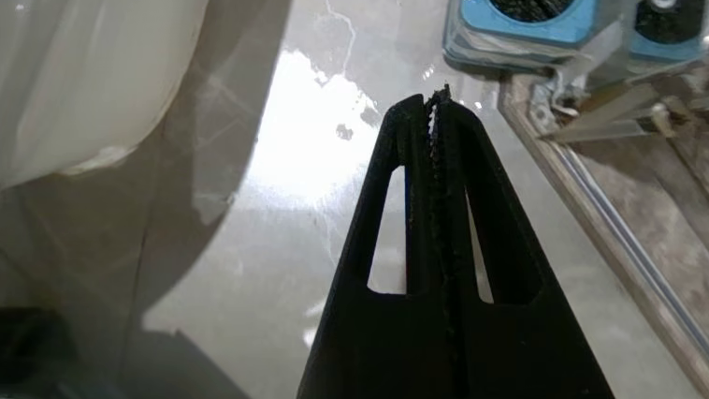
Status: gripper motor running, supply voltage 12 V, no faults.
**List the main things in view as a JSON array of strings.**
["black gripper", "glossy tiled floor", "white curved fixture", "blue items with dark round centers", "clear plastic", "metal strip", "stone-like ledge"]

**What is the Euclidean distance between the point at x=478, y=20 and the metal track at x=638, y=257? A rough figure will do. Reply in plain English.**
roughly 30 centimetres

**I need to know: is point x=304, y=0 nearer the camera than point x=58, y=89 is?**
no

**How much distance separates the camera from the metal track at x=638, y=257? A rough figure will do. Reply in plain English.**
About 58 centimetres.

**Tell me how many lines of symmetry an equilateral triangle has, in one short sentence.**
An equilateral triangle has three lines of symmetry.

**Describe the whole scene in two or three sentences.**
A black two-fingered gripper points over a glossy tiled floor that reflects a bright light. A smooth white curved fixture stands on the left, and blue items with dark round centers sit near clear plastic at the upper right. A stone-like ledge with a metal strip runs along the right side.

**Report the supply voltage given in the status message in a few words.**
12 V

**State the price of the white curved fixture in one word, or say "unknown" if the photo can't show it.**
Unknown

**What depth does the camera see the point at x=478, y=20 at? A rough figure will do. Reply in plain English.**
Maybe 43 centimetres.

